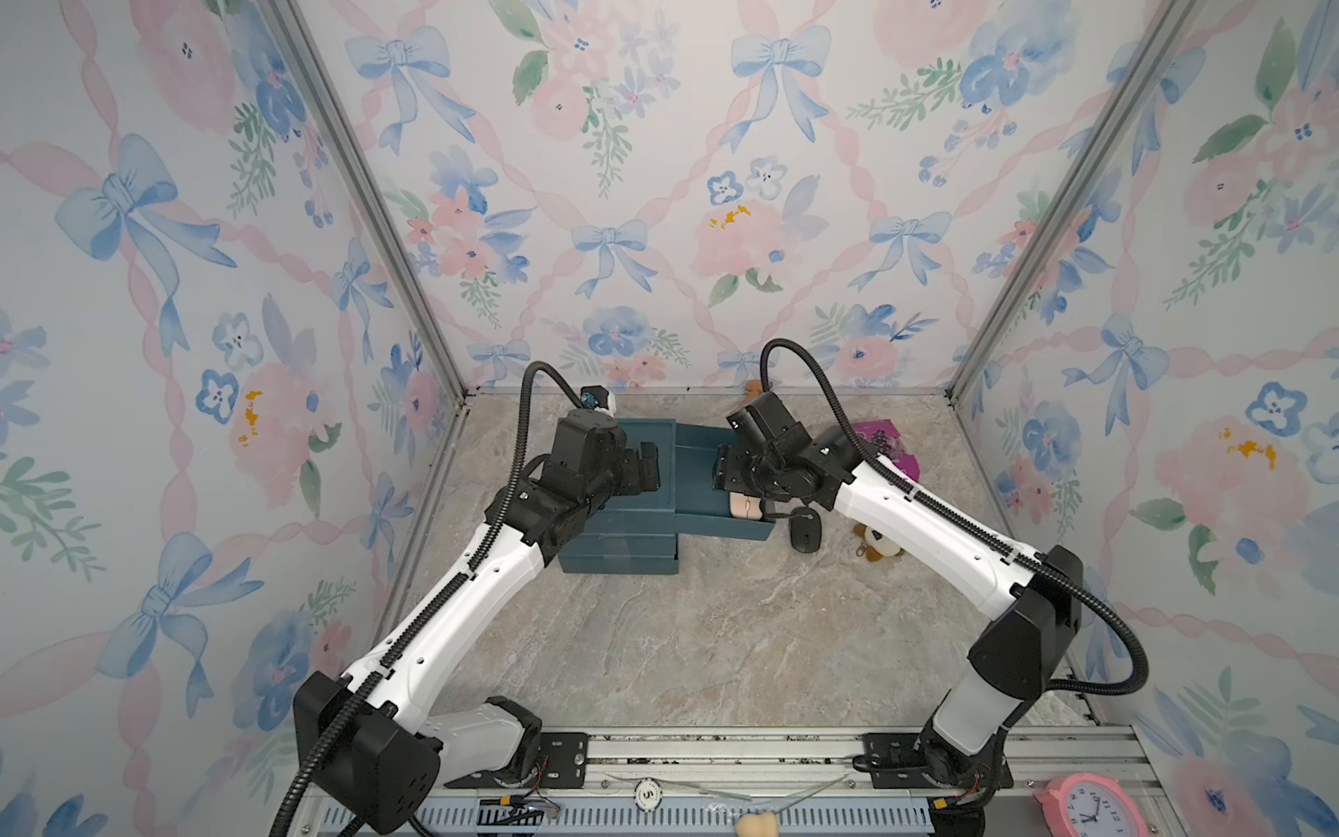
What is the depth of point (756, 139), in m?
0.858
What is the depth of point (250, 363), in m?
0.648
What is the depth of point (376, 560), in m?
0.942
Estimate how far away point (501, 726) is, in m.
0.621
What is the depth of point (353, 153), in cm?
83.2
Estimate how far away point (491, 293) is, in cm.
107.2
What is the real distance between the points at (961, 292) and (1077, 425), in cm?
34.4
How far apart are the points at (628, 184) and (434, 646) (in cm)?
79.5
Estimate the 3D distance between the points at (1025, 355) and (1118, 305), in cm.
22.4
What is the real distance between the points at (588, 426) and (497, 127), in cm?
59.7
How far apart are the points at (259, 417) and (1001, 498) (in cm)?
131.0
